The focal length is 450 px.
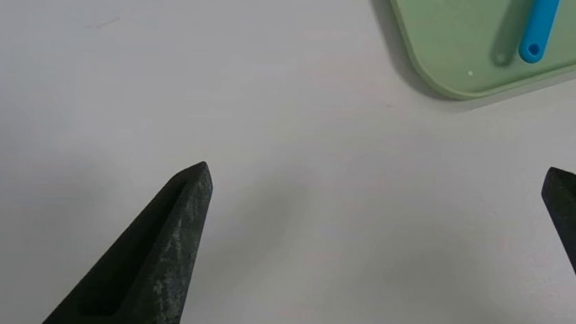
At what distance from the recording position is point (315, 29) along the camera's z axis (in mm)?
249

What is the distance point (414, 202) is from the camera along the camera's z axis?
0.775 feet

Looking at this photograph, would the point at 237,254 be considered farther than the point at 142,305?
Yes

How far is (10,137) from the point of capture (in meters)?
0.234

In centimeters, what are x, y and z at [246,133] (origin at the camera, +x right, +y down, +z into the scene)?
(-2.1, -1.4, 23.8)

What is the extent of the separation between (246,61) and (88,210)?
0.109 meters

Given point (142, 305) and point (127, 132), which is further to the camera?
point (127, 132)

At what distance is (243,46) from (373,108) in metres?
0.077

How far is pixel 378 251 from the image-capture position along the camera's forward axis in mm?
231

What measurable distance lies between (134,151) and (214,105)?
46mm

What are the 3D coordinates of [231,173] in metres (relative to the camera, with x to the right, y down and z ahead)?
(-0.028, 0.006, 0.235)

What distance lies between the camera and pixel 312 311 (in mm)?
225

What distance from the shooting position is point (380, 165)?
0.783ft

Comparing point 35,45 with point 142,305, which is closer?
point 142,305

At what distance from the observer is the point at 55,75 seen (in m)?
0.240

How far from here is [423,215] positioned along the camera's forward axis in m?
0.235

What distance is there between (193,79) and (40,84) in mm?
74

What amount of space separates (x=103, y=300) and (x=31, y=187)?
0.177 m

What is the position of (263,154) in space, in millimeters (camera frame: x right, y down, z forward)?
(-12, -4, 237)

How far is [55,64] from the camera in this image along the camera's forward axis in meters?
0.240

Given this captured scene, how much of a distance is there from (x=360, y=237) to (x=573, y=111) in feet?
0.491
